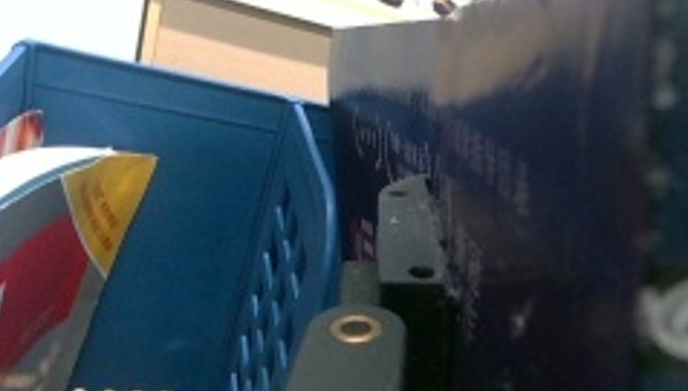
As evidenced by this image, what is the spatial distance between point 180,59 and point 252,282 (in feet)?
4.068

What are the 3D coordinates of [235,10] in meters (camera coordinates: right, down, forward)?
(-0.228, -0.393, 1.349)

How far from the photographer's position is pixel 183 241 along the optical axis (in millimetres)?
233

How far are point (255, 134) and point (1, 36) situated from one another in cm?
127.5

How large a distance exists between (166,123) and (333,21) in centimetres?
121.1

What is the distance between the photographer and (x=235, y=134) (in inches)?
8.63

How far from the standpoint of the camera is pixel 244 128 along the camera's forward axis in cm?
21.9

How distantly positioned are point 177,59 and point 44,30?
0.257 metres

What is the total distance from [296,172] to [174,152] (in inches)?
1.97

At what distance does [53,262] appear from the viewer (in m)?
0.191

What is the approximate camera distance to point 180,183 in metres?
0.223

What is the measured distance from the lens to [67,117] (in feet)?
0.670

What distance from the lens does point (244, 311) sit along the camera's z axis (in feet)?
0.778

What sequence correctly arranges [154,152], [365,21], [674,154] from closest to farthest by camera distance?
[674,154] < [154,152] < [365,21]

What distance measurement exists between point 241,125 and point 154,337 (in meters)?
0.094

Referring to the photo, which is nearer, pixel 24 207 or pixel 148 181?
pixel 24 207

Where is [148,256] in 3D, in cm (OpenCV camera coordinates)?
(-7.0, 2.2, 23.3)

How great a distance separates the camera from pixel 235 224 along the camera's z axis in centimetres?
23.4

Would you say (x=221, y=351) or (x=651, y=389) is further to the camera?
(x=221, y=351)

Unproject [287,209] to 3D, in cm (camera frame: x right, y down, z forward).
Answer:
(-1.8, 0.5, 20.6)

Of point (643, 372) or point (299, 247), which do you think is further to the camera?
point (299, 247)

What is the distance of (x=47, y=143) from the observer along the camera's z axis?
0.674 ft

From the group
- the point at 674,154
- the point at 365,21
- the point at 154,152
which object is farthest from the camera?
the point at 365,21
